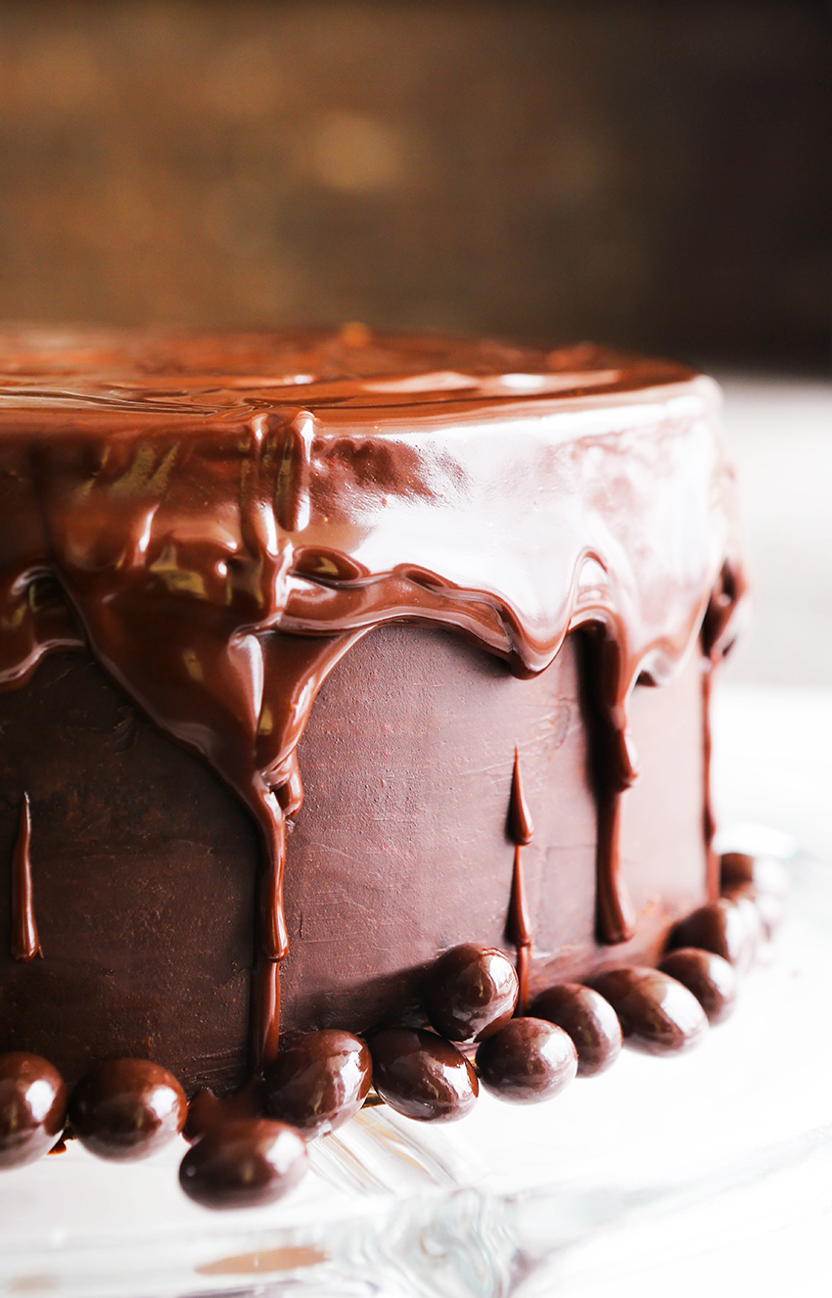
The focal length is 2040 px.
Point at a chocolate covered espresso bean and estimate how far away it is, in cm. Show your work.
Location: (243, 1163)
Opposite edges: (179, 1180), (305, 1147)
Apparent size = √((305 - 179)² + (1180 - 1147)²) = 130 px
Actual size ≈ 1.6 cm
Depth = focal length × actual size / apparent size = 2040 × 1.6 / 130 = 25.1 cm
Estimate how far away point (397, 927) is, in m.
0.270
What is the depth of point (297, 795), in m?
0.256
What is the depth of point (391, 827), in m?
0.267
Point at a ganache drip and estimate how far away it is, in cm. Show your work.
Location: (520, 883)
Opposite edges: (517, 751), (522, 1012)
Apparent size = √((522 - 517)² + (1012 - 751)²) = 261 px
Actual size ≈ 3.6 cm
Depth = focal length × actual size / apparent size = 2040 × 3.6 / 261 = 28.1 cm
